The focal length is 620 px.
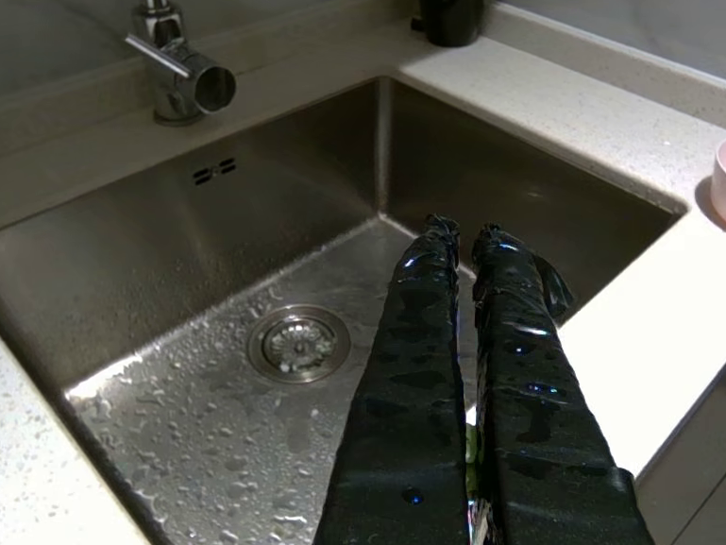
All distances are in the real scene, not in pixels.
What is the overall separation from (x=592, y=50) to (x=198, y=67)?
0.448 metres

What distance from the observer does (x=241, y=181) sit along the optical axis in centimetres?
67.9

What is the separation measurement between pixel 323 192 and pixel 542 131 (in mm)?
275

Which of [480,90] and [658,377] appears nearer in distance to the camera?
[658,377]

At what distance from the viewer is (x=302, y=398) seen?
2.121 feet

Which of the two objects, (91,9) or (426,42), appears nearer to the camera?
(91,9)

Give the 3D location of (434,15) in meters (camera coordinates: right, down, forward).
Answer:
(0.089, -0.315, 0.764)

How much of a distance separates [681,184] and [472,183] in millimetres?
237

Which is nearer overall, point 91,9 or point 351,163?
point 91,9

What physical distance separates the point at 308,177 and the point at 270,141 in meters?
0.076

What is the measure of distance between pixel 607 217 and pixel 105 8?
1.730ft

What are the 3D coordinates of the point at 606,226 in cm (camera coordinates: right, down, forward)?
(24.8, -4.7, 61.3)

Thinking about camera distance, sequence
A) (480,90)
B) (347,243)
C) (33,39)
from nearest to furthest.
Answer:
(33,39) → (480,90) → (347,243)

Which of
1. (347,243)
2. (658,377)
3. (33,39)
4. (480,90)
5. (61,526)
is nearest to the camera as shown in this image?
(61,526)

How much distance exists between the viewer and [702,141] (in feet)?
2.038

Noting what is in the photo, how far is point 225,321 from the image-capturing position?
2.355 ft

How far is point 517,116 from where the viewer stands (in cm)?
65.7

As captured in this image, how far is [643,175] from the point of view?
1.881 feet

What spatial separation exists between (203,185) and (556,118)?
1.240ft

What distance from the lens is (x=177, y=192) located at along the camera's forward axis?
62.7 cm

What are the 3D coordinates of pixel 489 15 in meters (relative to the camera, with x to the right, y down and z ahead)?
(0.164, -0.331, 0.797)

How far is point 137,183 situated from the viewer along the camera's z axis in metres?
0.594

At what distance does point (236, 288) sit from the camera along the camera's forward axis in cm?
74.1
